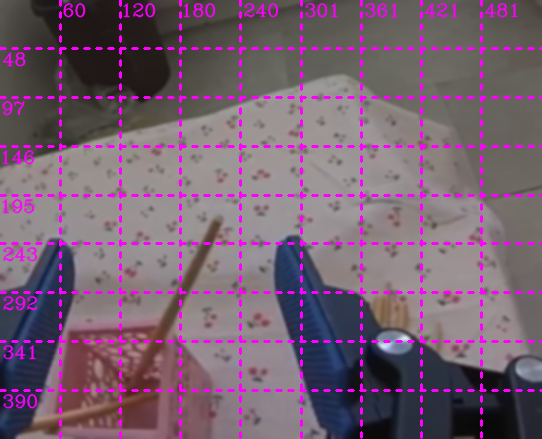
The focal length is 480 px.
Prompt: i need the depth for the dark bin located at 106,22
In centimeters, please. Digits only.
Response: 85.5

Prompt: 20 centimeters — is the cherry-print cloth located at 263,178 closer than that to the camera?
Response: No

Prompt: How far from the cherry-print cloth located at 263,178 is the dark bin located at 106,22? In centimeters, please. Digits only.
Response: 60.8

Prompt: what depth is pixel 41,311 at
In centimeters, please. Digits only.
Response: 8.8

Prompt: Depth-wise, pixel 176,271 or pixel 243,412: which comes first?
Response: pixel 243,412

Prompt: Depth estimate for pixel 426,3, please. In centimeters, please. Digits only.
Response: 107.1

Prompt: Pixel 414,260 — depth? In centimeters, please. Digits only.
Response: 38.9

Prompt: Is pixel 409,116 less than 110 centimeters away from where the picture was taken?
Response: Yes

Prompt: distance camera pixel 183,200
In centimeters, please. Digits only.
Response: 46.9

